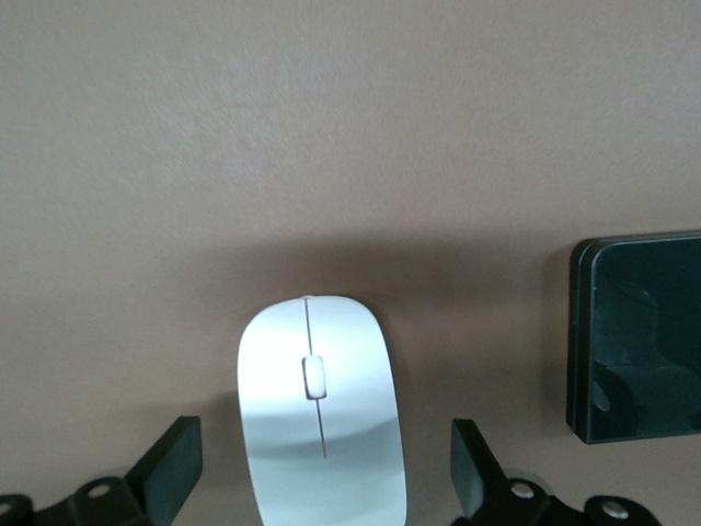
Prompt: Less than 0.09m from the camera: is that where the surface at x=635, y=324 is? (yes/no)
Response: No.

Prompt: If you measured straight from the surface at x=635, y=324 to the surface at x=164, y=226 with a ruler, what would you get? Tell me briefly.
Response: Straight-line distance, the surface at x=635, y=324 to the surface at x=164, y=226: 192mm.

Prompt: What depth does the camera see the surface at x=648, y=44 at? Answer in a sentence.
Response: Looking through the camera, the surface at x=648, y=44 is about 163mm away.

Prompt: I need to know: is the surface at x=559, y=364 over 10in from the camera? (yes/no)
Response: No.

